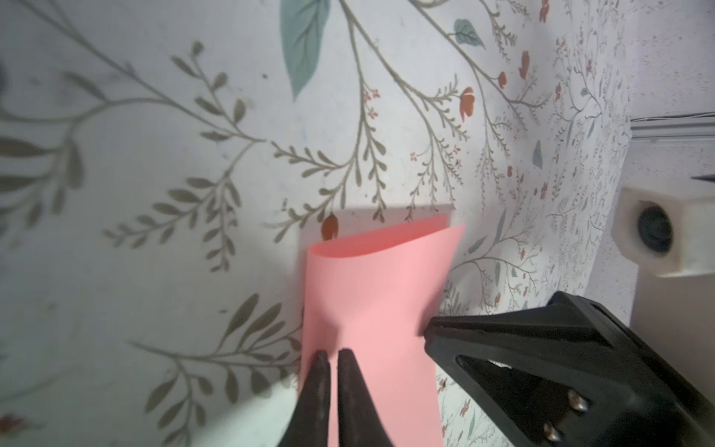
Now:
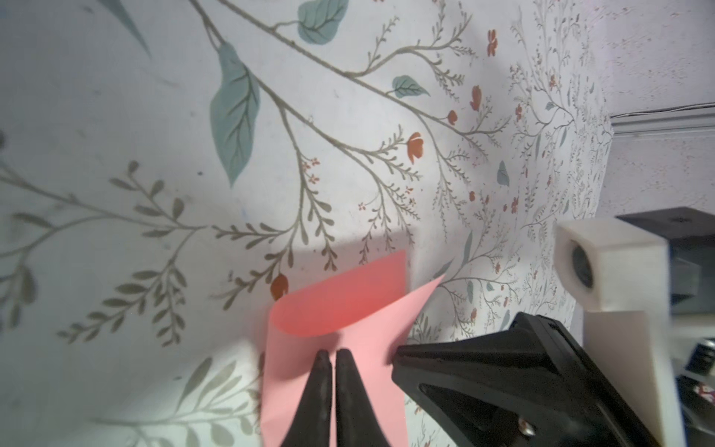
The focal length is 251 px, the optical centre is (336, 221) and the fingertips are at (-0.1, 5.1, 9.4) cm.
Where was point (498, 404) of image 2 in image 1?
[548, 377]
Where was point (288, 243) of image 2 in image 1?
[342, 180]
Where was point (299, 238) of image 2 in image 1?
[353, 178]
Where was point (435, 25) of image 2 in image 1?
out of view
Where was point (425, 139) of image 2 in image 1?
[476, 96]
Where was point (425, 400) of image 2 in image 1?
[462, 374]
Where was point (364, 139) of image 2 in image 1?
[422, 81]
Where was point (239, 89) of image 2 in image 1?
out of view
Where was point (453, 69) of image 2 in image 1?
[508, 25]
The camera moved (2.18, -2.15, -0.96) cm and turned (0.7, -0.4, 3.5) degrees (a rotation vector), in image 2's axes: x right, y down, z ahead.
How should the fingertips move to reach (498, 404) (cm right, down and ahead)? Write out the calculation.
Match in image 1: (548, 377)
Lens distortion: small
Without the rotation = (548, 377) rotated by (-0.7, 0.4, -3.5) degrees = (562, 369)
Parallax in x = 562 - 498 = 64 px
Pixels from centre = 562 - 336 = 226 px
Depth = (focal length · move right - pixels from centre · move ahead) / parallax = (251 · 2.18 - 226 · (-0.96)) / 64 = (547.18 - (-216.96)) / 64 = 764.14 / 64 = 11.9 cm
Right of the camera ≈ 7.8 cm
Down from the camera ≈ 8.2 cm
From the fingertips = (right, down, depth) - fingertips = (7.8, 8.2, 11.9) - (-0.1, 5.1, 9.4) = (7.9, 3.1, 2.5) cm
Between the fingers? no
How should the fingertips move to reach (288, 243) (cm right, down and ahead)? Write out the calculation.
Match in image 1: (342, 180)
Lens distortion: small
Without the rotation = (342, 180) rotated by (-0.7, 0.4, -3.5) degrees = (341, 183)
Parallax in y = 183 - 243 = -60 px
Pixels from centre = 183 - 221 = -38 px
Depth = (focal length · move down - pixels from centre · move ahead) / parallax = (251 · (-2.15) - (-38) · (-0.96)) / (-60) = (-539.65 - 36.48) / (-60) = -576.13 / (-60) = 9.6 cm
Right of the camera = (x - centre x) · depth / focal length = (288 - 336) · 9.6 / 251 = -1.8 cm
Down from the camera = (y - centre y) · depth / focal length = (243 - 221) · 9.6 / 251 = 0.8 cm
From the fingertips = (right, down, depth) - fingertips = (-1.8, 0.8, 9.6) - (-0.1, 5.1, 9.4) = (-1.7, -4.3, 0.2) cm
Between the fingers? no
